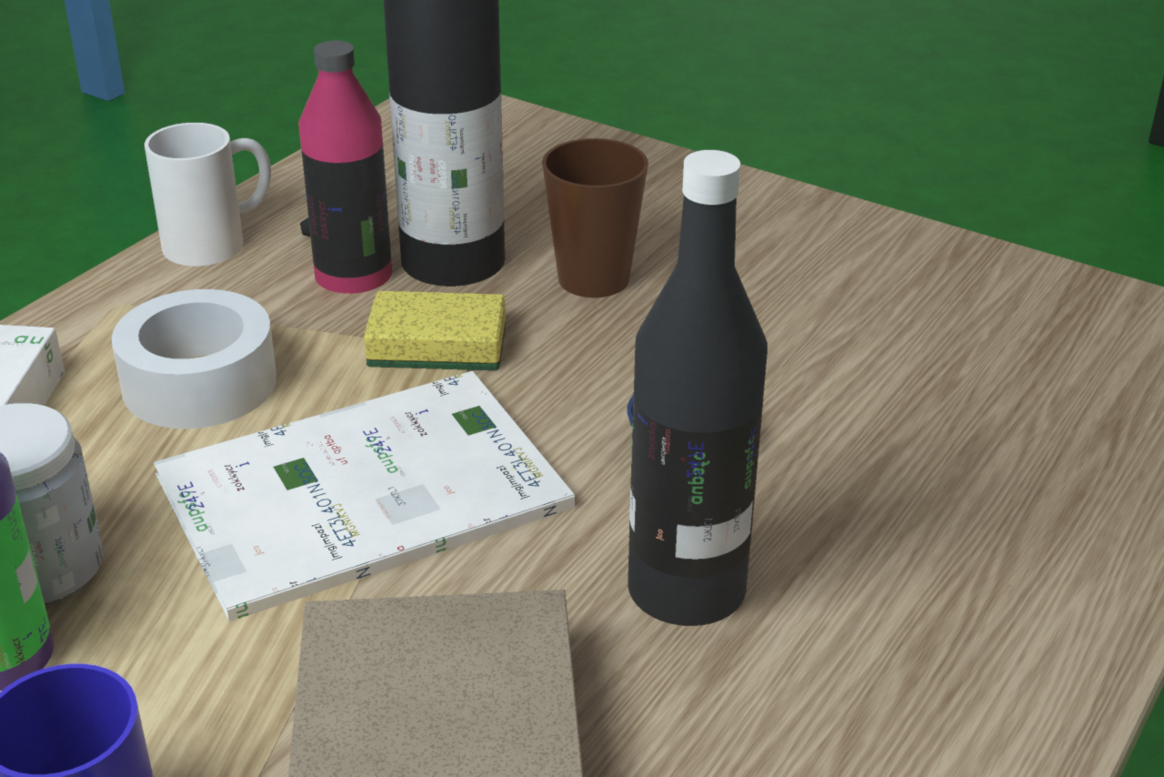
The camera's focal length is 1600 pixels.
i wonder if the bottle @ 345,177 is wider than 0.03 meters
yes
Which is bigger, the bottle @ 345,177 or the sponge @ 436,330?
bottle
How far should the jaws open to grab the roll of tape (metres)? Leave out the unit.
0.11
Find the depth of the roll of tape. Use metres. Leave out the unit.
1.13
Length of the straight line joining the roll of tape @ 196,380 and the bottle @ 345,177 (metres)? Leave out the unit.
0.21
